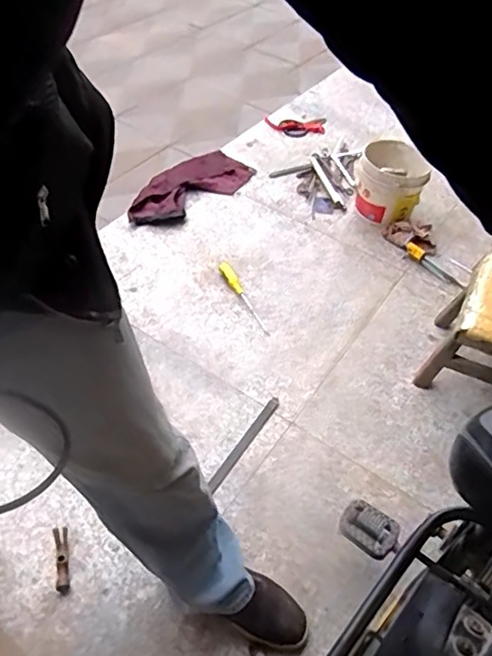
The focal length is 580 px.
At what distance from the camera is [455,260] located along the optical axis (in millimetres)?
1607

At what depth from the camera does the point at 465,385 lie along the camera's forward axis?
133.1 centimetres

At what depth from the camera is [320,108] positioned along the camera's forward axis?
2.127m

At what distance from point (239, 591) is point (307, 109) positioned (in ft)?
5.612

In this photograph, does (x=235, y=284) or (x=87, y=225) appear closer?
(x=87, y=225)

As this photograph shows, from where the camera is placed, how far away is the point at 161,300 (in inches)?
57.12

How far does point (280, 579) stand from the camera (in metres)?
1.044

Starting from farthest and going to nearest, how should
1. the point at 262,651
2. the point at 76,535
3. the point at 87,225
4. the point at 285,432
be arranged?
the point at 285,432, the point at 76,535, the point at 262,651, the point at 87,225

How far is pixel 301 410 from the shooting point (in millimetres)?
1281

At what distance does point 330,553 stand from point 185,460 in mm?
451

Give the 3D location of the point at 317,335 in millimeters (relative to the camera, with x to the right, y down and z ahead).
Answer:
(175, 16, 1427)

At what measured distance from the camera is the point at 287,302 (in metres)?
1.497

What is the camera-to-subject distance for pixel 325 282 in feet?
5.037

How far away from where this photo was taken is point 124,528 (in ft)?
2.644

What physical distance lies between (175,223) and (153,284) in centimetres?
23.7

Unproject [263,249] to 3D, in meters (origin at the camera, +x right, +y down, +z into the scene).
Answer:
(0.051, -0.223, 1.627)

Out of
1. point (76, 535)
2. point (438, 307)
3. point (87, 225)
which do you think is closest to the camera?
point (87, 225)

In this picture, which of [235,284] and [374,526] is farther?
[235,284]

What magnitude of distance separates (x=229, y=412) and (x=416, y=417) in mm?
414

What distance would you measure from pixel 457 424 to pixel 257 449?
44.4 cm

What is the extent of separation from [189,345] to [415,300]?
1.955ft

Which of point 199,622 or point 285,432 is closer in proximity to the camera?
point 199,622

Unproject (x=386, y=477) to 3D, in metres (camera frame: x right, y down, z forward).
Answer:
(0.283, 0.300, 1.188)
